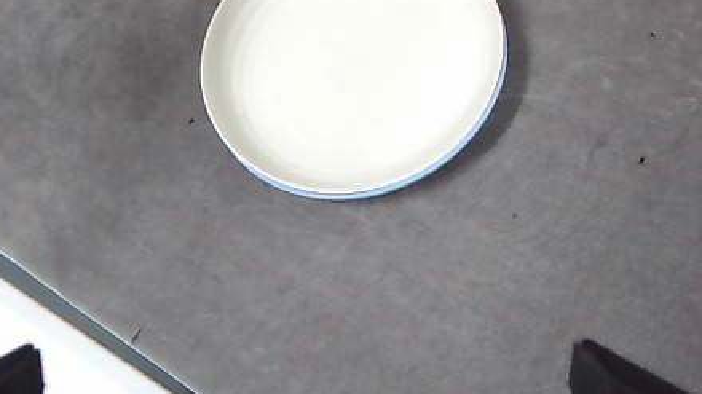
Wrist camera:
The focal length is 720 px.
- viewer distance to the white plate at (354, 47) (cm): 50.0
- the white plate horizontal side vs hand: right
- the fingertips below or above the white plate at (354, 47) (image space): below
